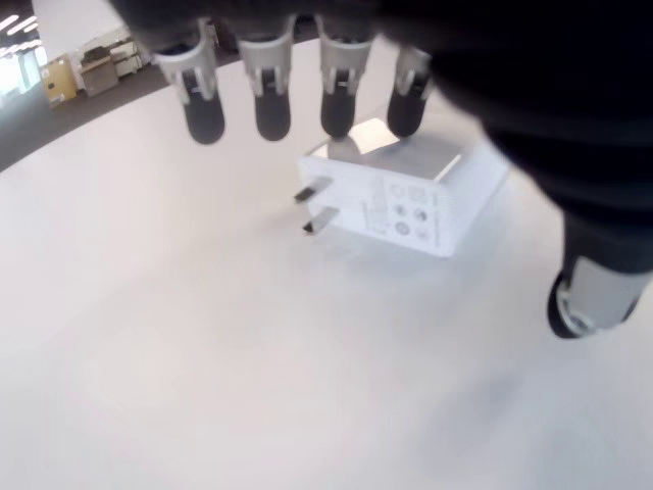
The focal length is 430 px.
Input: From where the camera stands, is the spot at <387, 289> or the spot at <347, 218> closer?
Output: the spot at <387, 289>
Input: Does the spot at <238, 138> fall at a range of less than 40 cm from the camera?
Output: yep
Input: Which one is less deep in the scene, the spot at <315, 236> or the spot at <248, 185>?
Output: the spot at <315, 236>
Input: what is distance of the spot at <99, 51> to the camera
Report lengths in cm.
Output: approximately 429.8 cm
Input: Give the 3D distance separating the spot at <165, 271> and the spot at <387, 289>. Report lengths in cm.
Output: approximately 9.4 cm
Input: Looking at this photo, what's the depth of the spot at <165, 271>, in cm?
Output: approximately 17.2 cm
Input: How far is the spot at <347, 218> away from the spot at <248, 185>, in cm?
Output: approximately 6.9 cm
